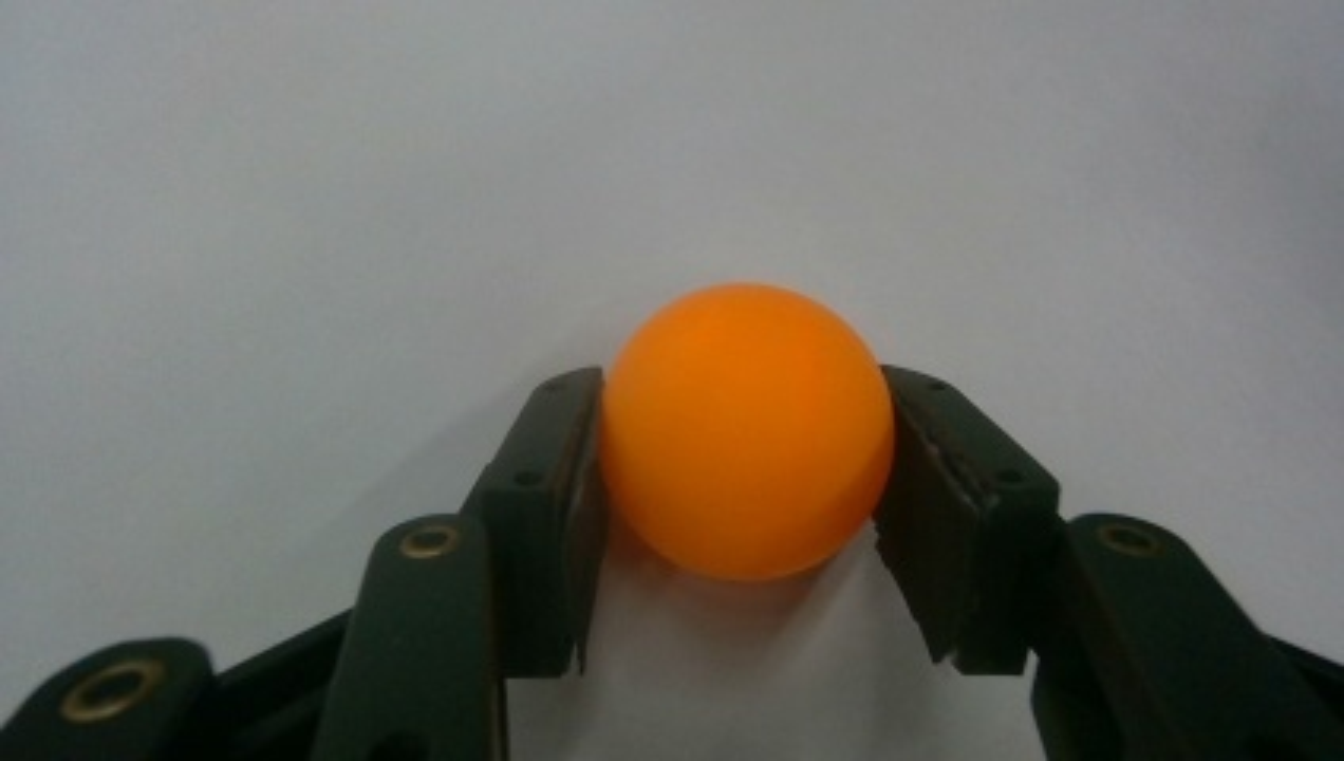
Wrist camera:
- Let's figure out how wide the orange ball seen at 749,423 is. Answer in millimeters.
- 32 mm.
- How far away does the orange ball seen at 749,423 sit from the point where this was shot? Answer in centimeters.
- 6.8 cm.
